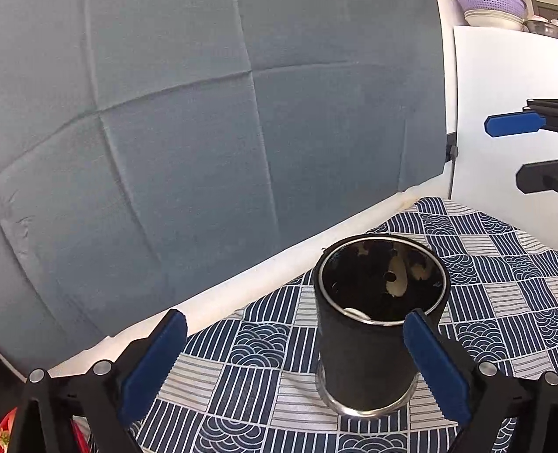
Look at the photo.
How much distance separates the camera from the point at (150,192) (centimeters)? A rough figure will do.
32
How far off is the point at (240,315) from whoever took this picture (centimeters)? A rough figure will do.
38
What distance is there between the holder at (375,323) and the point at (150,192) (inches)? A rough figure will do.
12
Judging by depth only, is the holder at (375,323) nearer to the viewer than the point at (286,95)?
yep
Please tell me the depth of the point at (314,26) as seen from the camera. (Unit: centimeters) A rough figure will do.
34
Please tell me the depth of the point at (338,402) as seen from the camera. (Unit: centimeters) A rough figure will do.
23
